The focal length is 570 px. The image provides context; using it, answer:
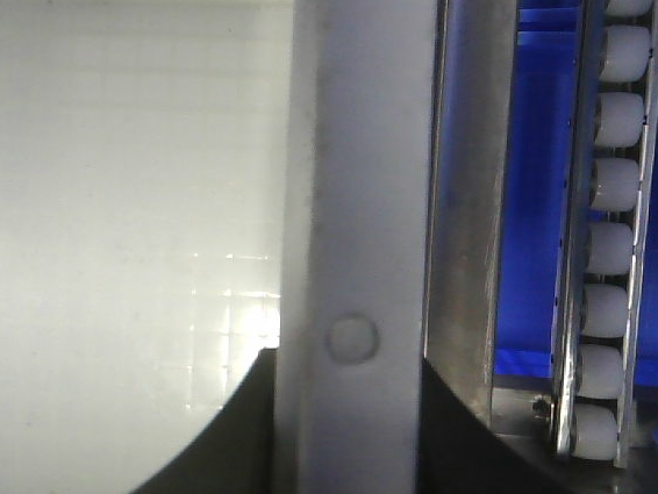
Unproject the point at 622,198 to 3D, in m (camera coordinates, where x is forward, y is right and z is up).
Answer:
(0.313, 0.159, 0.027)

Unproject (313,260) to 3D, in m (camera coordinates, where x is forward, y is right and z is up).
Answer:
(0.073, -0.002, -0.002)

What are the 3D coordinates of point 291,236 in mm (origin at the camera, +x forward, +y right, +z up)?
(82, -5, 1)

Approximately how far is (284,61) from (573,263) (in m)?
0.193

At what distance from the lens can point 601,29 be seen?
1.028 feet

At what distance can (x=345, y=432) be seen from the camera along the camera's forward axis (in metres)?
0.073

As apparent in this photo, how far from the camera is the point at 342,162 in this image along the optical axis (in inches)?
2.92

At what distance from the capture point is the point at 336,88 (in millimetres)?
74

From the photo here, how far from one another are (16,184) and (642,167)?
33.0 cm

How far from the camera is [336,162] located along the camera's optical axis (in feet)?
0.244

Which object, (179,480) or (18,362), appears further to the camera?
(18,362)

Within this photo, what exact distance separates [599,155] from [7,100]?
1.031 ft

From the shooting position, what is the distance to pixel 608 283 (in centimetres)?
32.4

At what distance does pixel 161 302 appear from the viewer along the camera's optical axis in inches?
11.67

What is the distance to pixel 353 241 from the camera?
0.073 metres

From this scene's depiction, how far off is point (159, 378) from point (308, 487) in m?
0.244

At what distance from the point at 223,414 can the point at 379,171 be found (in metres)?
0.048

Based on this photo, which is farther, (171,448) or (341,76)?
(171,448)

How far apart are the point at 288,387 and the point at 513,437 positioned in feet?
1.050

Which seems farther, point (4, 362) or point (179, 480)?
point (4, 362)

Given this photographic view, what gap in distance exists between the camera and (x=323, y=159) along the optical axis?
7.4cm
